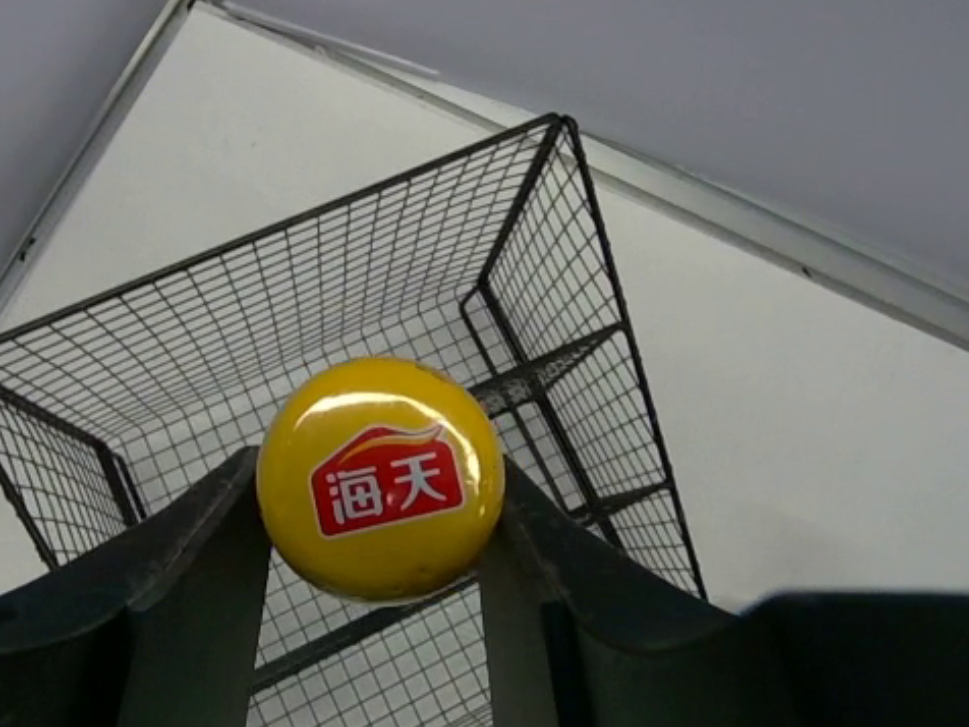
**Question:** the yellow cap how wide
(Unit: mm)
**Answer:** 34 mm

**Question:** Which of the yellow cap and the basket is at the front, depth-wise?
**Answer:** the yellow cap

